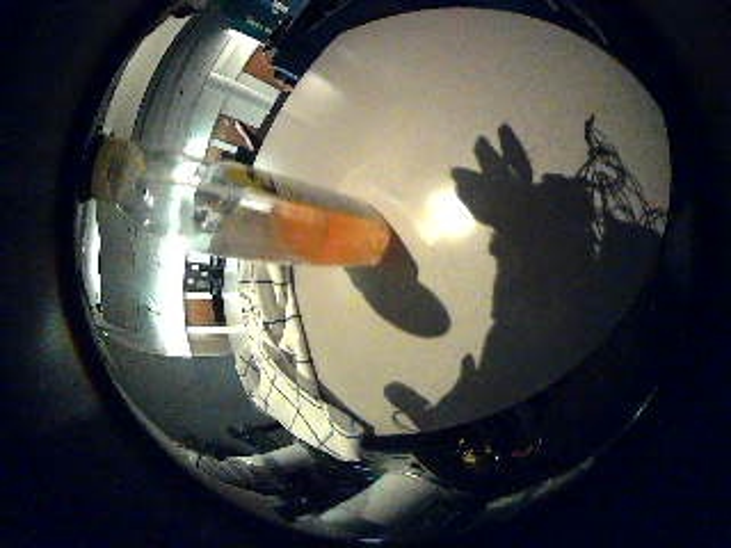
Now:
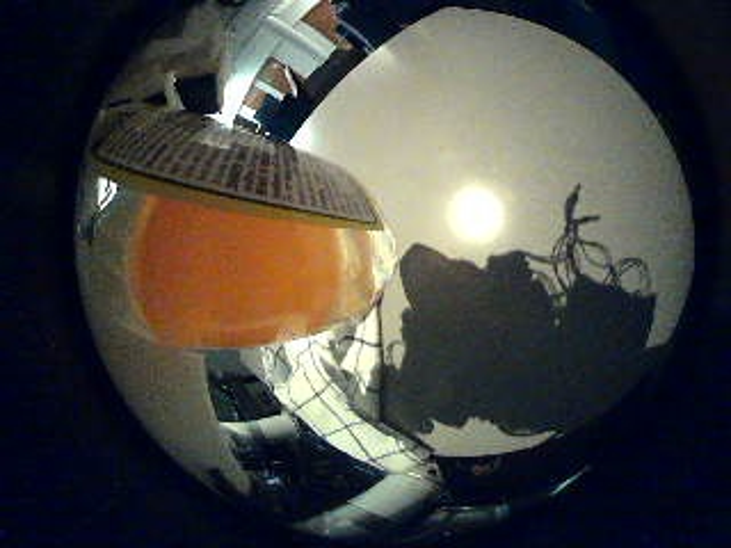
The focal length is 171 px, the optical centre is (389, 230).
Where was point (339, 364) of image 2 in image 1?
[277, 345]
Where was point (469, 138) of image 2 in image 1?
[326, 135]
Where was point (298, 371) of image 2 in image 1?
[261, 368]
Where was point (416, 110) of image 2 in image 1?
[304, 131]
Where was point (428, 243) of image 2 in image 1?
hidden
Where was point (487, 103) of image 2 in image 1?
[339, 103]
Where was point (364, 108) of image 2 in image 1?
[280, 142]
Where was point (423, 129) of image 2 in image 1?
[306, 142]
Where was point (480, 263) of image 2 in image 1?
hidden
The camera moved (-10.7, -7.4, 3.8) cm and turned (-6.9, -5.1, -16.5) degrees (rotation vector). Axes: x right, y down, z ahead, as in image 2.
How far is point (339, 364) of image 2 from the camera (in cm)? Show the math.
Same point in image 1: (277, 345)
Lens distortion: too large to triangulate
Depth by eye ≈ 16.2 cm
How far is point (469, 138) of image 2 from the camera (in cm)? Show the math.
Same point in image 1: (326, 135)
Lens distortion: too large to triangulate
Depth by eye ≈ 15.5 cm
